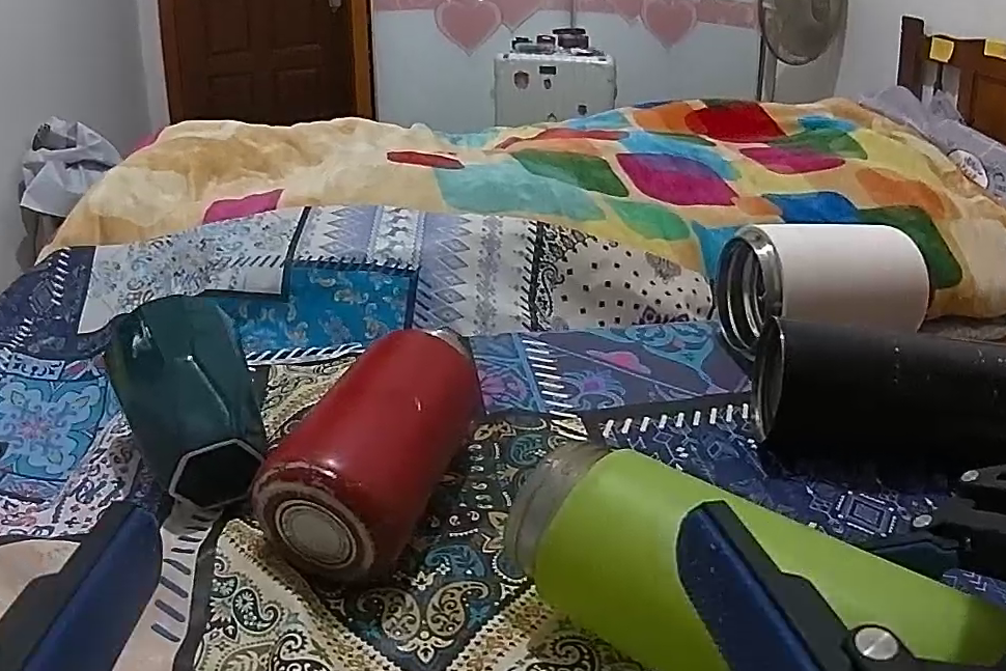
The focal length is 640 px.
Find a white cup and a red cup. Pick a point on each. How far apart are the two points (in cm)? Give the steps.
White cup: at (826, 287), depth: about 31.0 cm
Red cup: at (369, 479), depth: about 20.9 cm
Difference in the image plane: about 25.8 cm
Depth difference = 31.0 - 20.9 = 10.1 cm
Straight-line distance = sqrt(difference in the image plane^2 + depth difference^2) = sqrt(25.8^2 + 10.1^2) = 27.7 cm
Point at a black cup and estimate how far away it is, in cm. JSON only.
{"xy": [898, 396], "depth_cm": 23.3}
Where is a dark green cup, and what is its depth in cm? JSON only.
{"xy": [188, 396], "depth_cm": 25.9}
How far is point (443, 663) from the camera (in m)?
0.19
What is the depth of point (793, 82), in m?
1.92
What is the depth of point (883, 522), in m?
0.22
